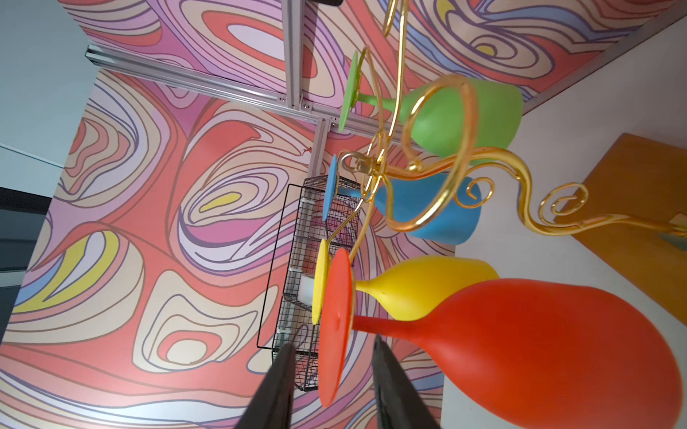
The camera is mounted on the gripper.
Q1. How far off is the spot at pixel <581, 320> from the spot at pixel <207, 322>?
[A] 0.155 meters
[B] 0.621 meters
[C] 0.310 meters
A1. [B] 0.621 meters

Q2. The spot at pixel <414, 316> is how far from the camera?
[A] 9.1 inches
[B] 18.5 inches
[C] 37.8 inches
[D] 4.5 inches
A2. [A] 9.1 inches

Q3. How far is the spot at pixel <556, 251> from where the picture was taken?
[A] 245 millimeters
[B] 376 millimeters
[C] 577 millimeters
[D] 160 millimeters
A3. [B] 376 millimeters

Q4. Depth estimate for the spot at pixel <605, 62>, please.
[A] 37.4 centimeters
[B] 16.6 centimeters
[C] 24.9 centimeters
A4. [A] 37.4 centimeters

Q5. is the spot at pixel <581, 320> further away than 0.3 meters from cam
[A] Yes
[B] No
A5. [B] No

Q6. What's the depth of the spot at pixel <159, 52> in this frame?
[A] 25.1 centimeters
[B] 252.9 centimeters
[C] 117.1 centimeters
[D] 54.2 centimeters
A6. [D] 54.2 centimeters

